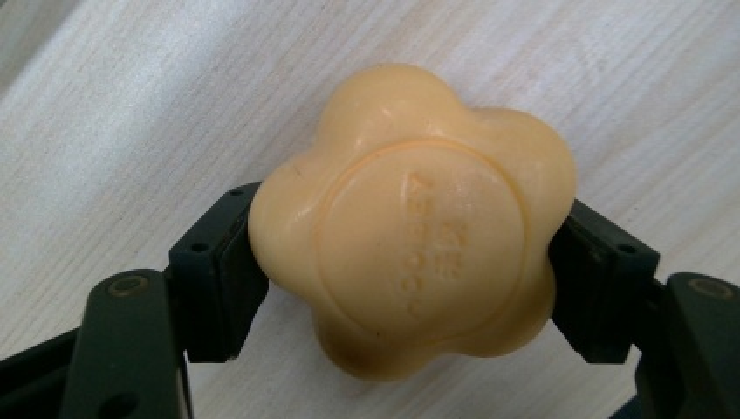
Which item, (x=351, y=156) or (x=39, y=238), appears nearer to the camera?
(x=351, y=156)

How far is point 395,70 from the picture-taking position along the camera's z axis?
71mm

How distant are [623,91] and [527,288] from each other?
0.220ft

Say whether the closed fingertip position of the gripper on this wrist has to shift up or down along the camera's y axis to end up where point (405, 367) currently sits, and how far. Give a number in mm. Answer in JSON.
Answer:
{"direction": "down", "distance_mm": 31}

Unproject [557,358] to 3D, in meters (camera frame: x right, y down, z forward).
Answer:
(0.060, 0.047, 0.120)

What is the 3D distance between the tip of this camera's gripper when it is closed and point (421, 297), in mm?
43

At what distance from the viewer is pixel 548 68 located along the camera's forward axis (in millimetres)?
101

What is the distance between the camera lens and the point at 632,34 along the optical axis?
10.1cm

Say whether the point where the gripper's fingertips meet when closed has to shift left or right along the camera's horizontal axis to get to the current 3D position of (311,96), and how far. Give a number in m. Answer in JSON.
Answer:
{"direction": "left", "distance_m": 0.025}

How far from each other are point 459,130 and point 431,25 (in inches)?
1.72

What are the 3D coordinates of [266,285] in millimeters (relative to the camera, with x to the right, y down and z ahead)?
(-26, 19, 93)

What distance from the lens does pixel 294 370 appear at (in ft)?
0.38

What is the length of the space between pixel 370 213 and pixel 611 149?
8.1 cm

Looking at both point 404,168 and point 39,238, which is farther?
point 39,238

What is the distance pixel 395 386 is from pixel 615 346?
66mm

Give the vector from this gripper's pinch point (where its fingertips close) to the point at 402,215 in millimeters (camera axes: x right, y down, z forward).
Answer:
(-4, -1, -44)

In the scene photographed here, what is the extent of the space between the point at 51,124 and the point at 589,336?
13.8 centimetres

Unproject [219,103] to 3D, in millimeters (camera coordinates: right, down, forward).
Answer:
(-40, -28, 99)

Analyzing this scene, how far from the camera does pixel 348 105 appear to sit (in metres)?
0.07

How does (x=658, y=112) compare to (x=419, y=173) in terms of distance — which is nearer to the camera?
(x=419, y=173)

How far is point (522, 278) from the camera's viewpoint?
0.249ft

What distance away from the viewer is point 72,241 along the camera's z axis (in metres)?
0.10

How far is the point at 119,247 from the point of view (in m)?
0.11

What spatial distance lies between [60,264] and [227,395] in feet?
0.20

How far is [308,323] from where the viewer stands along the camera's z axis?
113 millimetres
